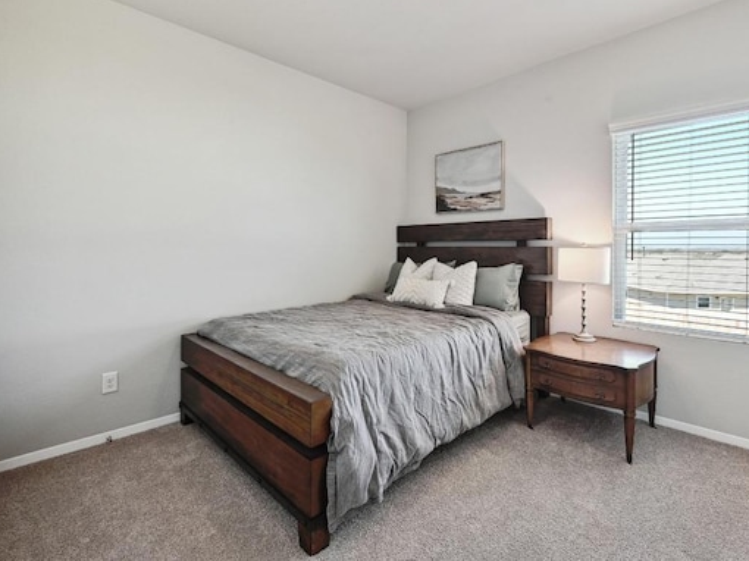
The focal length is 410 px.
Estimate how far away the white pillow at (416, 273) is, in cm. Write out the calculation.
Endpoints: (395, 287), (437, 259)
Real size: about 43.6 cm
Size in the image = sqrt((437 - 395)^2 + (287 - 259)^2) = 50 px
Distance from the camera = focal length * real size / size in the image = 410 * 43.6 / 50 = 357.5 cm
